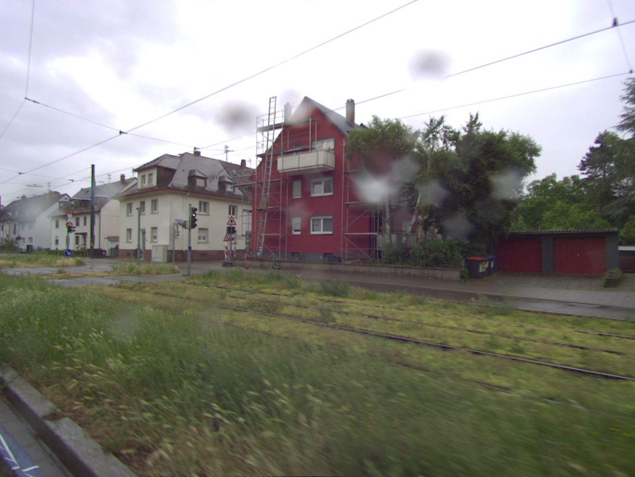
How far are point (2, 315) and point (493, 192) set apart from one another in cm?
2254

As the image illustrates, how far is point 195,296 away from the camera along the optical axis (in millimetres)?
12822

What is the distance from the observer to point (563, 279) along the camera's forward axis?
21369 millimetres

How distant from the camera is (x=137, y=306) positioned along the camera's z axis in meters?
10.5

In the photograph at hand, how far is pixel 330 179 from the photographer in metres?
28.2

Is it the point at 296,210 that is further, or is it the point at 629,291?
the point at 296,210

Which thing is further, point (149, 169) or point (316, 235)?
point (149, 169)

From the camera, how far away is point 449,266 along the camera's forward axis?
19835 millimetres

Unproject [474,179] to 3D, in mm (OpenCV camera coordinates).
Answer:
(8604, -3161, 21848)

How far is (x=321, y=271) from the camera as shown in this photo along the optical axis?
981 inches

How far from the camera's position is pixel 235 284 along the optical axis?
16.2 meters

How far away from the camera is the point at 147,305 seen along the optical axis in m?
10.4

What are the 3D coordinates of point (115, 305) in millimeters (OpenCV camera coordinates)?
(-4826, 1561, 9379)

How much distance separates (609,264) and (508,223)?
5932mm

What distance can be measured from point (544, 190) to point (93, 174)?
194ft

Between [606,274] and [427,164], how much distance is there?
928cm

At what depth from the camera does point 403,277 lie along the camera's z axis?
21156 millimetres

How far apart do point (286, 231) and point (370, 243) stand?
6.96 metres

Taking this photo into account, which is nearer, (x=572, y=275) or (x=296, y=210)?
(x=572, y=275)

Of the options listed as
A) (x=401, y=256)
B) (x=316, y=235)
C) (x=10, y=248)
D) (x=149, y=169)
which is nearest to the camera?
(x=401, y=256)

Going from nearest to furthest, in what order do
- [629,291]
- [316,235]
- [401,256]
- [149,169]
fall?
1. [629,291]
2. [401,256]
3. [316,235]
4. [149,169]

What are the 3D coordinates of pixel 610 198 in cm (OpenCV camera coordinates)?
(3369, -444, 4605)

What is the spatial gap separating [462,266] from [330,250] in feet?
34.3
